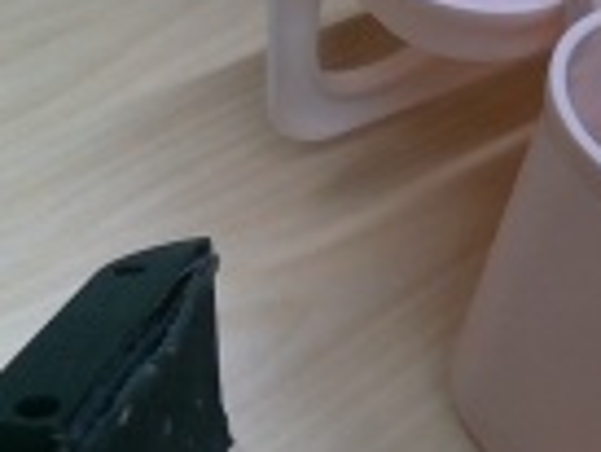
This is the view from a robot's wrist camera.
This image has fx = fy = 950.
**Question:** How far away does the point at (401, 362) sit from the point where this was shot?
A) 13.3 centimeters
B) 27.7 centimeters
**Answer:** B

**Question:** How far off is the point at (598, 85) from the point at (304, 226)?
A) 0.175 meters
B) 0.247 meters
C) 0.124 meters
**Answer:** C

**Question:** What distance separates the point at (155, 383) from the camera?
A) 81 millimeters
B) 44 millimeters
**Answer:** A

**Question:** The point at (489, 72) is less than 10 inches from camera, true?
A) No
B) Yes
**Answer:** A

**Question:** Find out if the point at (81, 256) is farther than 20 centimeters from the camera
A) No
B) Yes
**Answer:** B

